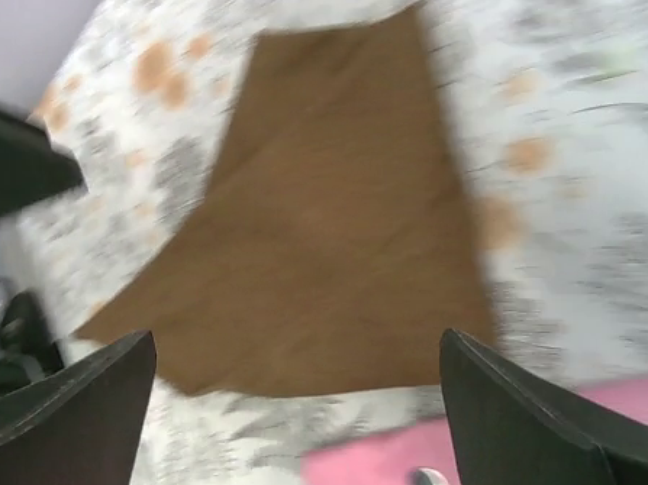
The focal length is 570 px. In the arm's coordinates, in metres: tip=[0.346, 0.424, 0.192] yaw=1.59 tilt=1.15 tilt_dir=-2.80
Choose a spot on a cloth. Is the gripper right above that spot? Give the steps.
Cloth: at (318, 274)
Spot straight below the gripper: (498, 355)
Offset right in the picture ~ -0.107 m
Offset up in the picture ~ 0.052 m
Picture right, in the arm's axes = (cos(yaw), sin(yaw)) = (cos(1.59), sin(1.59)) = (-0.019, 1.000)
Picture up, in the arm's axes = (-sin(yaw), cos(yaw)) = (-1.000, -0.019)
Move = offset right * picture right + offset up * picture up = -0.107 * (-0.019, 1.000) + 0.052 * (-1.000, -0.019) = (-0.050, -0.108) m
New position = tip + move = (0.346, 0.424) + (-0.050, -0.108) = (0.296, 0.316) m
Distance to move = sqrt((-0.050)**2 + (-0.108)**2) = 0.119 m
Lined up (within 0.02 m)? 0.119 >= 0.02, so no
